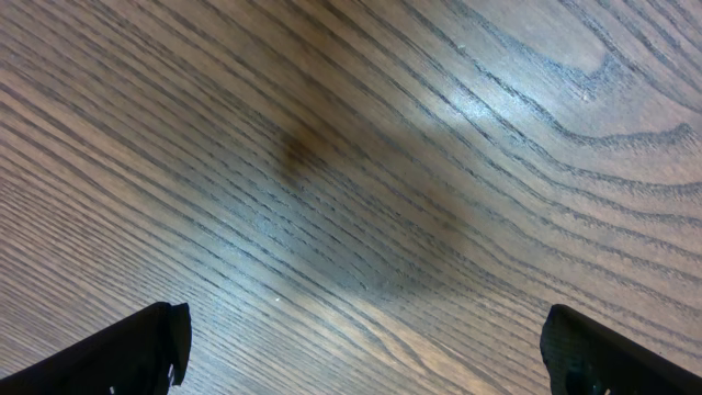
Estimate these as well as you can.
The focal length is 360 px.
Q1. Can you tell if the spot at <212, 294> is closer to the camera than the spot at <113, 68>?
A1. No

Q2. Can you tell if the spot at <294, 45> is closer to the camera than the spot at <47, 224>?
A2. Yes

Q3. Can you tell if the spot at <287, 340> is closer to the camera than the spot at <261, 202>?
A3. No

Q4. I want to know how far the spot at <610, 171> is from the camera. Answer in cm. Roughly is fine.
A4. 12 centimetres

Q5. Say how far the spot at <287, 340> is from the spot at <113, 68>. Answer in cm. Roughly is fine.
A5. 13 centimetres

